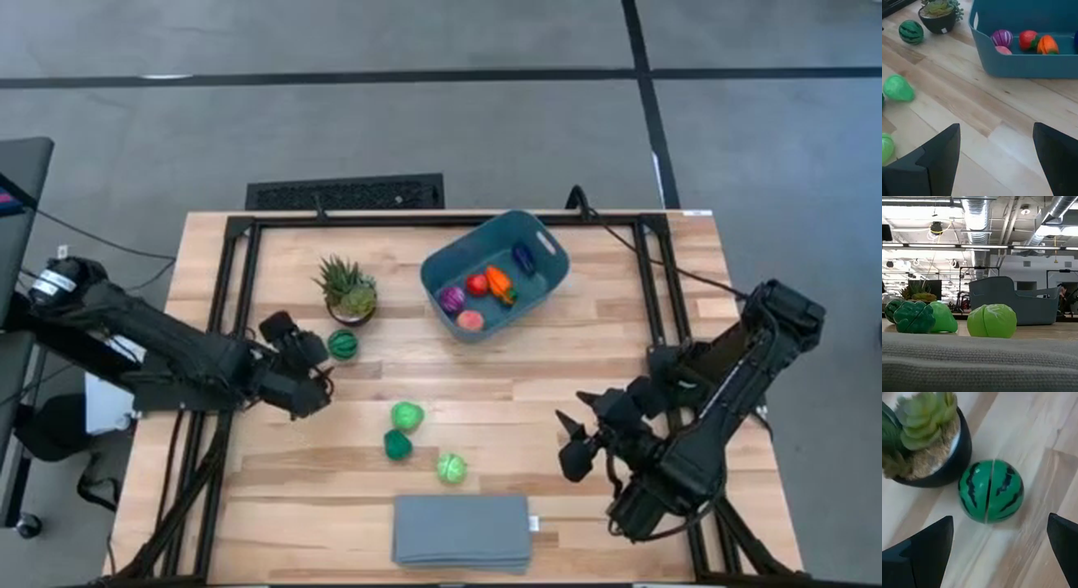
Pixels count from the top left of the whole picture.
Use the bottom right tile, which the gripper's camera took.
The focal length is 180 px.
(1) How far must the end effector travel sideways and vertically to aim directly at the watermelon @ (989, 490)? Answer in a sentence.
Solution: The lateral and vertical move bringing the gripper in line with the watermelon @ (989, 490) is 4 millimetres to the left and 8 millimetres up.
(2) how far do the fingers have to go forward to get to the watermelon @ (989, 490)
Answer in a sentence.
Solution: The approach-axis offset between the TCP and the watermelon @ (989, 490) is 38 millimetres.
